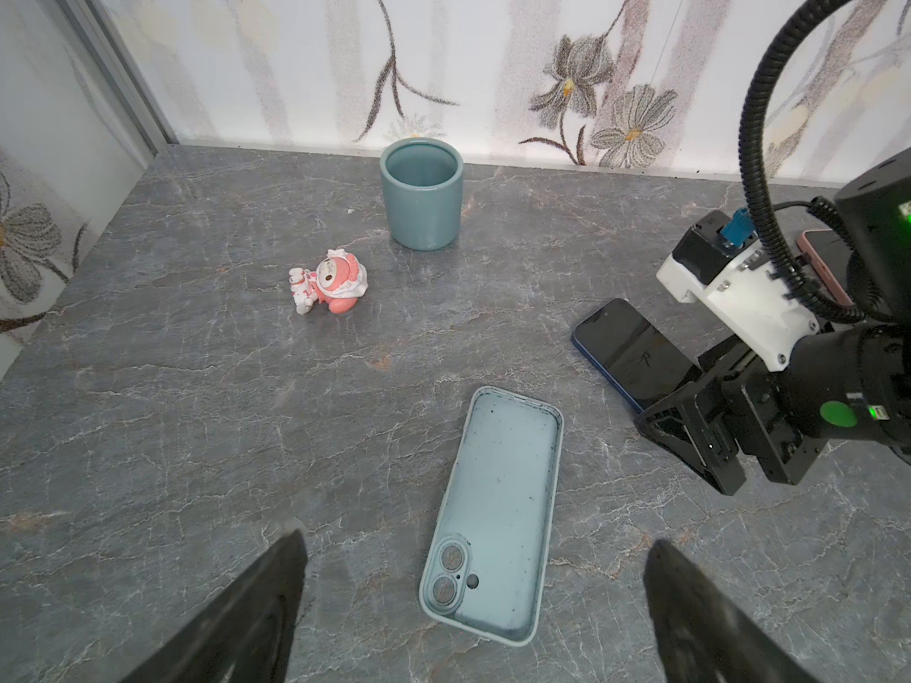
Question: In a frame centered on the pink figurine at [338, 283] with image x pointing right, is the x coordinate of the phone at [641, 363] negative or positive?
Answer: Positive

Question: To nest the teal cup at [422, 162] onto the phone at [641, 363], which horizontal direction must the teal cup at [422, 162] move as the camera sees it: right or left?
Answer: Right

